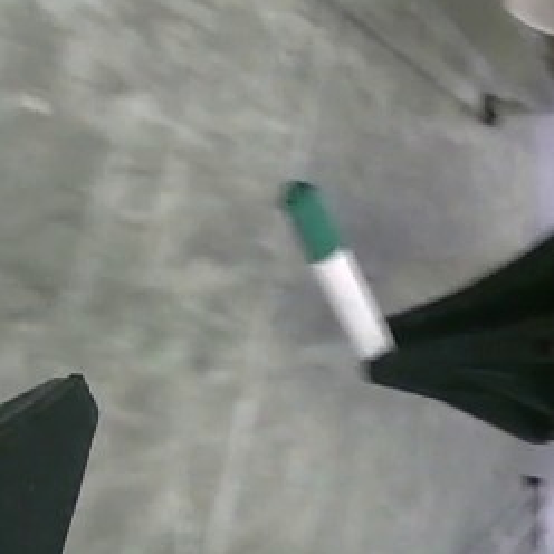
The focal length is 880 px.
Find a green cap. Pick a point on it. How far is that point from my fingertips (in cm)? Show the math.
Where the fingertips would meet: pixel (337, 404), depth ≈ 14.9 cm
Green cap: pixel (302, 204), depth ≈ 27.9 cm
Ahead = object depth - fingertip depth = 27.9 - 14.9 = 13.0 cm
Right of the fingertips ≈ -1.6 cm
Down from the fingertips ≈ -4.8 cm
Distance = sqrt(ahead^2 + right^2 + down^2) = sqrt(13.0^2 + (-1.6)^2 + (-4.8)^2) = 13.9 cm
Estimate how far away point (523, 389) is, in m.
0.333
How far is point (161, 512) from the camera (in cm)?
29.7
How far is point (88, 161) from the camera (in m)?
0.257
